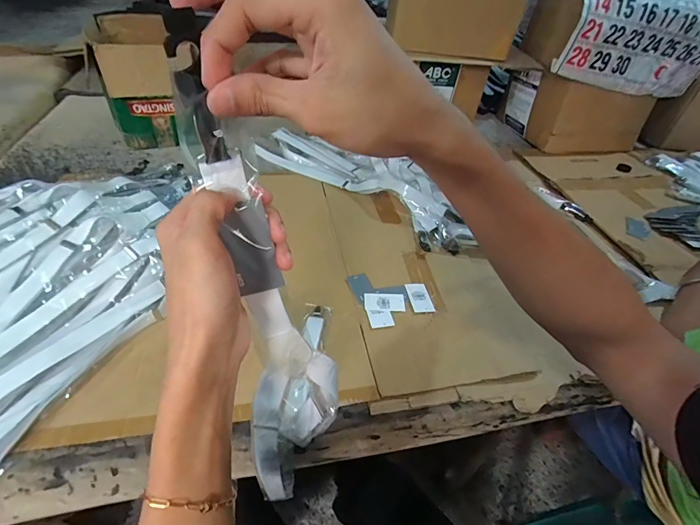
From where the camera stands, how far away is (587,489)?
1.21 m

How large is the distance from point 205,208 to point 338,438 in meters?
0.41

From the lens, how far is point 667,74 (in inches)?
44.14

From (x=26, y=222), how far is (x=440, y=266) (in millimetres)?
698

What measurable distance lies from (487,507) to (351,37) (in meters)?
1.39

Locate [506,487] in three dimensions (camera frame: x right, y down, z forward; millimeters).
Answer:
(509, 733, 1202)

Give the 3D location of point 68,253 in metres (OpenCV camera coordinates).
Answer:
(-0.432, -0.014, 0.567)

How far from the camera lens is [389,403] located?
1.735 feet

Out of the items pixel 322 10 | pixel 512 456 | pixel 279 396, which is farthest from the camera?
pixel 512 456

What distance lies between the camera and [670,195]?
1.09 m

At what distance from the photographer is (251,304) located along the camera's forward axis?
27.8cm

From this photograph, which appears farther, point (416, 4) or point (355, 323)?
point (416, 4)

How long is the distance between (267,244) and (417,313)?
17.45 inches

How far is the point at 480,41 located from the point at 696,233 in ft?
2.48

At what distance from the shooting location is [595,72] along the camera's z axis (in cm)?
106.1

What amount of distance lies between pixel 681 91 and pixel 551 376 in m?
1.15

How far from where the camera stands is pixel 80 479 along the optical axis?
0.44 metres

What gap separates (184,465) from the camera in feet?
0.68

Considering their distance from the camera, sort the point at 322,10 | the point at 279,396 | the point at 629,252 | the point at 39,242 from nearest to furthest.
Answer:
1. the point at 322,10
2. the point at 279,396
3. the point at 39,242
4. the point at 629,252

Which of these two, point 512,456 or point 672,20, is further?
point 512,456

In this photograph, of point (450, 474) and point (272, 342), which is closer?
point (272, 342)

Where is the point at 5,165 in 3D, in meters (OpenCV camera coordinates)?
(-0.830, -0.233, 0.889)

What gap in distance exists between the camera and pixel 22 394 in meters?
0.46
